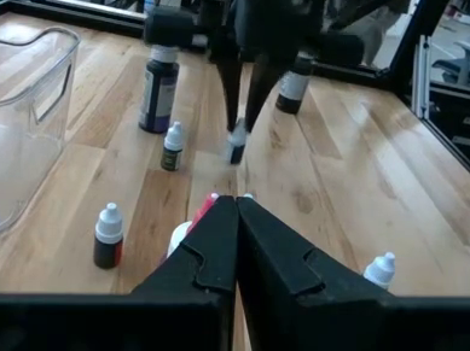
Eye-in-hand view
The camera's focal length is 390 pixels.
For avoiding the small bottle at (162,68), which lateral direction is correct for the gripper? Right.
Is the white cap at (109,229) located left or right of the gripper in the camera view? Left.
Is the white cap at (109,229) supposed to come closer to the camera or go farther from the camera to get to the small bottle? Farther.
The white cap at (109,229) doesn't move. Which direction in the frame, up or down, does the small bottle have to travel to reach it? Down.
